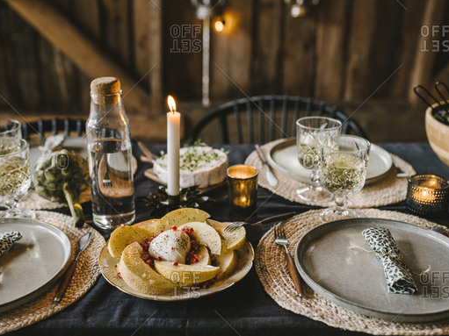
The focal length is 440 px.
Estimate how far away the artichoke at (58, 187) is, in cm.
122.4
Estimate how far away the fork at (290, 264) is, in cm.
100.3
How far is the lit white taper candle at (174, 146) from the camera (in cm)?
112.5
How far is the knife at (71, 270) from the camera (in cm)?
95.5
